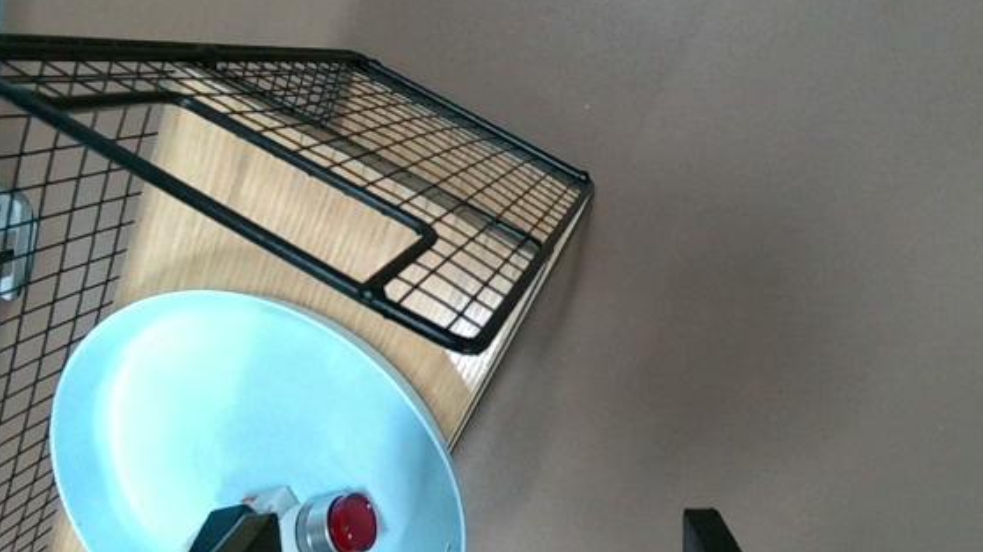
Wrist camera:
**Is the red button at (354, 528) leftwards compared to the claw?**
yes

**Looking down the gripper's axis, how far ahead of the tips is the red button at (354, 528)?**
0.103 metres more.

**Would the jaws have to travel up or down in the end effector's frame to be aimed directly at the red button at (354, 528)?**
It's down in the gripper's frame.

